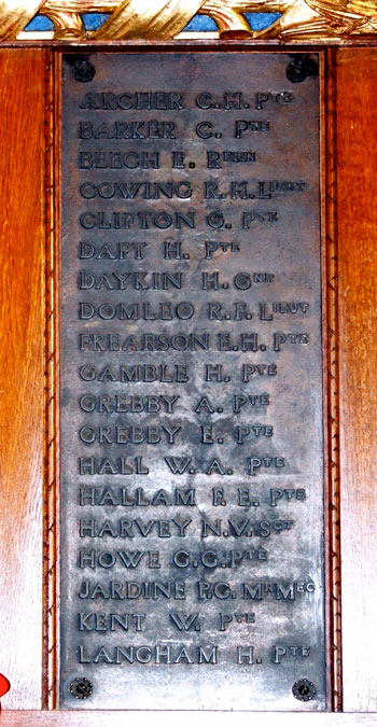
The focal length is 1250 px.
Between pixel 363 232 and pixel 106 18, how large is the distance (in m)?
1.20

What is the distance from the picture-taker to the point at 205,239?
4473mm

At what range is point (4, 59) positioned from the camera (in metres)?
4.55

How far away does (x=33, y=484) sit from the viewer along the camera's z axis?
172 inches

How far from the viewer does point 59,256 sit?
14.6ft

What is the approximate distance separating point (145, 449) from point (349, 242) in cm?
103

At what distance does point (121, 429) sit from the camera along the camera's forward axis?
14.4ft

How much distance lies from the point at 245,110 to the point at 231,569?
164 cm

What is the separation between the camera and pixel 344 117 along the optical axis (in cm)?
451

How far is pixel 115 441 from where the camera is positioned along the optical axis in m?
4.39

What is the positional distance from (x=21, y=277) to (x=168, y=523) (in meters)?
1.02

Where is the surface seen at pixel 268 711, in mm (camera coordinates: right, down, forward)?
(273, 1184, 4258)

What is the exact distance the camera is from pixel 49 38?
4508 millimetres

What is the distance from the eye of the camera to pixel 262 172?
177 inches

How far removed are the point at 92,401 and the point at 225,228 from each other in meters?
0.78

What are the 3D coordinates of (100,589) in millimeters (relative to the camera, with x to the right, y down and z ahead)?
(-304, 783, 4332)

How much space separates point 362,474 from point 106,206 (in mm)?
1316

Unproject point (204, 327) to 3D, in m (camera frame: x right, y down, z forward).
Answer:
(0.06, -0.13, 4.44)
